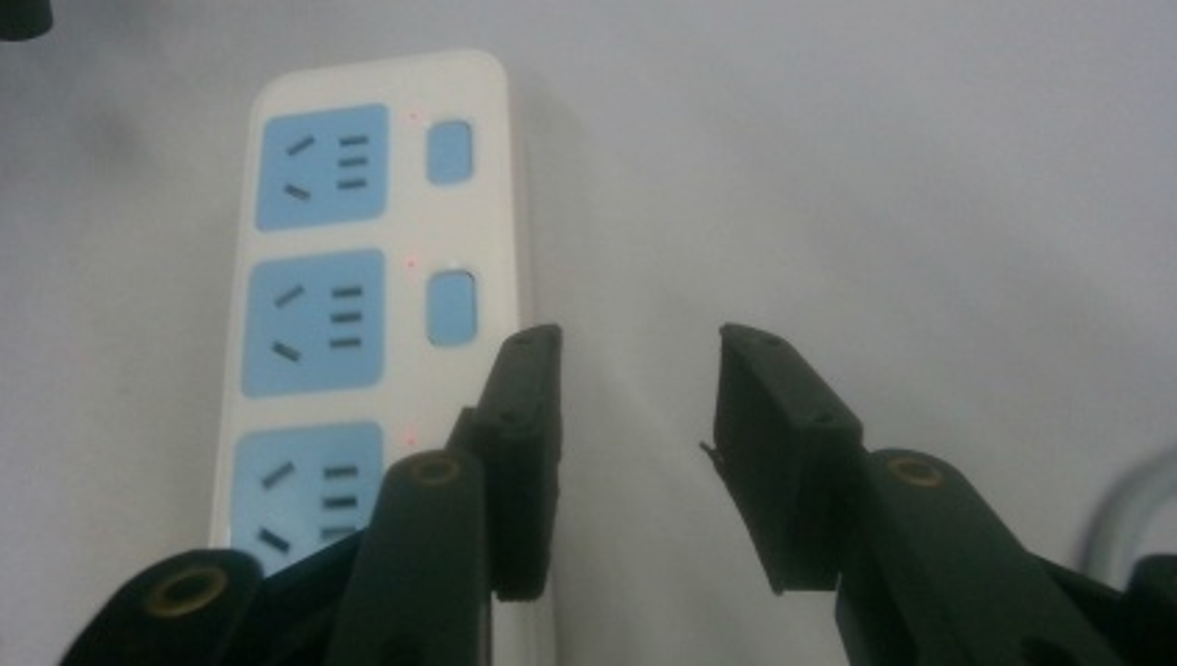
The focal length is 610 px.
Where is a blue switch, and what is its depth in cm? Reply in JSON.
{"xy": [451, 306], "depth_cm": 14.1}
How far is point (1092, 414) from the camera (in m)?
0.15
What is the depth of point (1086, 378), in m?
0.15
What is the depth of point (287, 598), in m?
0.06
